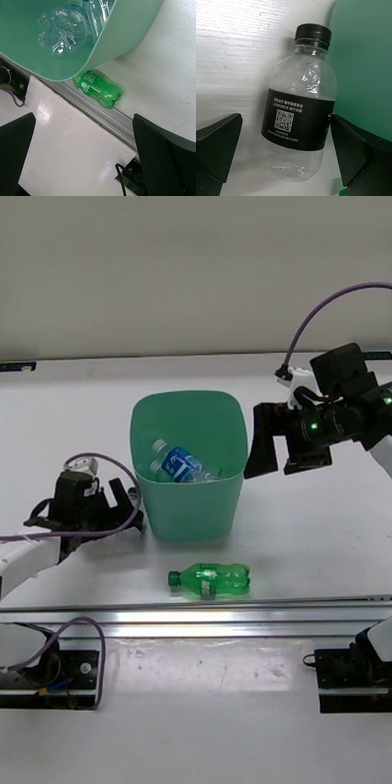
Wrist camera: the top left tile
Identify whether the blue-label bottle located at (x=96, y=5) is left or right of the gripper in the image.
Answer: right
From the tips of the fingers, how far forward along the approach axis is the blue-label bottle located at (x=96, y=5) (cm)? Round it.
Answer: 21 cm
